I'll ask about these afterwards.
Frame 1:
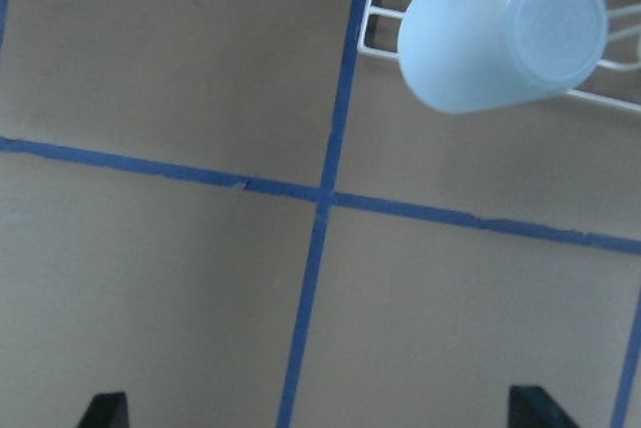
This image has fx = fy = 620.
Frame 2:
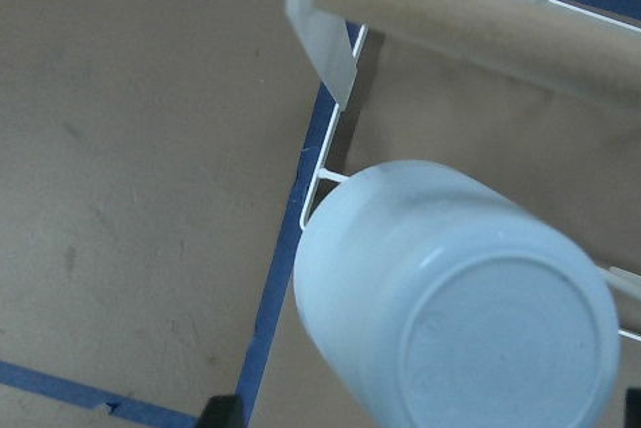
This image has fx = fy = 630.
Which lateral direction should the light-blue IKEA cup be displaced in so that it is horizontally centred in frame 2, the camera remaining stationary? left
